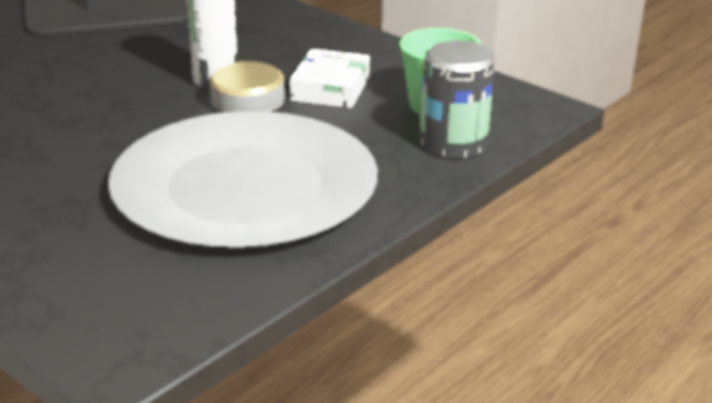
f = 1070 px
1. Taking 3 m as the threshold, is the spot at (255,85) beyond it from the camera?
nope
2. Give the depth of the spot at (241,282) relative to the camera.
0.96 m
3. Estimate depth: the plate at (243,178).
1.11 m
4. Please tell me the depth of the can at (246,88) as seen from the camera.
1.22 m
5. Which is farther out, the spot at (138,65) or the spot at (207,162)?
the spot at (138,65)
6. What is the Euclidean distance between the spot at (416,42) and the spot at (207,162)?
0.30 m
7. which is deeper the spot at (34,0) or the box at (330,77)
the spot at (34,0)
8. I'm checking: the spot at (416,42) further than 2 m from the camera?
nope
